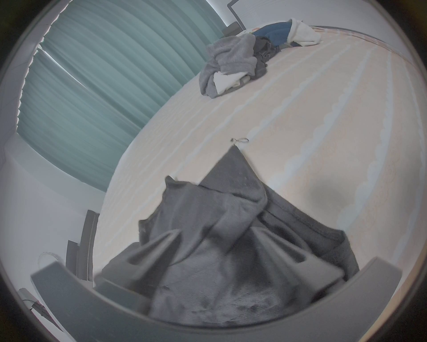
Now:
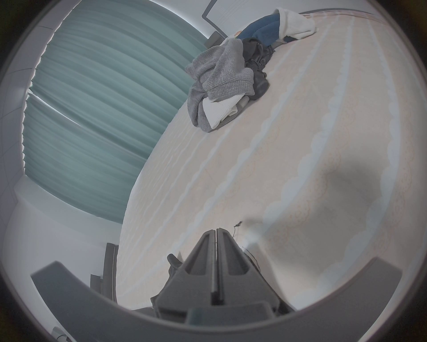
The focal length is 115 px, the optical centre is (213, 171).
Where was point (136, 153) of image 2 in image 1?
[132, 121]
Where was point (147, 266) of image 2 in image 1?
[135, 206]
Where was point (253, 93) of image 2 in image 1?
[253, 74]
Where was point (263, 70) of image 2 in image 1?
[266, 62]
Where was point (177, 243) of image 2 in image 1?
[174, 172]
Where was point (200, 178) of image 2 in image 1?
[202, 124]
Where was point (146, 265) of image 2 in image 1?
[134, 207]
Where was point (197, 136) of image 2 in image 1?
[202, 101]
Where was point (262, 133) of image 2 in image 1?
[254, 97]
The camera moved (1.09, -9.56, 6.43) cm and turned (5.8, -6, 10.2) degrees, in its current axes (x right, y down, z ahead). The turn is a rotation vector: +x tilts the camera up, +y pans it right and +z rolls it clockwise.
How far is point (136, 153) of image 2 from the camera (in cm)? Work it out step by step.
In image 1: (132, 121)
Lens distortion: too large to triangulate
Depth ≈ 129.2 cm
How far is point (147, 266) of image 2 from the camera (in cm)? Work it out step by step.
In image 1: (135, 206)
Lens distortion: too large to triangulate
Depth ≈ 23.8 cm
